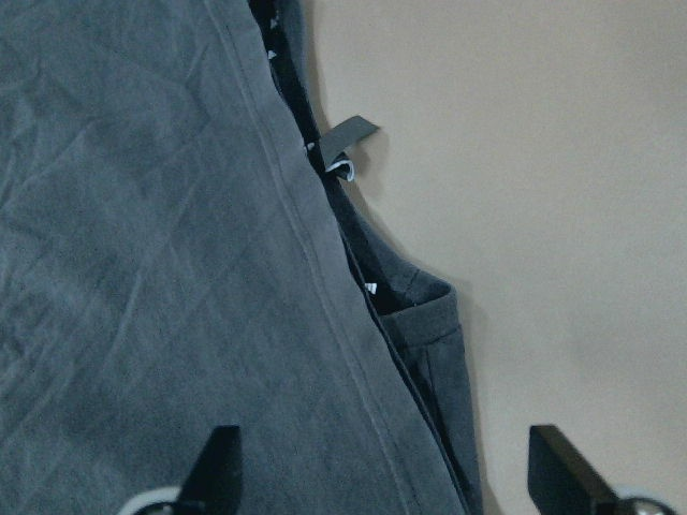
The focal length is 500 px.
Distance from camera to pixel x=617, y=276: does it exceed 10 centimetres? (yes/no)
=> yes
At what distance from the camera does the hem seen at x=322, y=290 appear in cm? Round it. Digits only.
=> 22
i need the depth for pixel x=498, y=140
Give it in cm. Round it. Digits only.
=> 23
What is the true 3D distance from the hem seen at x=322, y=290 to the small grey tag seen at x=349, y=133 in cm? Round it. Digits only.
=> 8
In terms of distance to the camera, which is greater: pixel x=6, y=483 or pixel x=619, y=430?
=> pixel x=6, y=483
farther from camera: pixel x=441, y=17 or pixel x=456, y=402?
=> pixel x=441, y=17
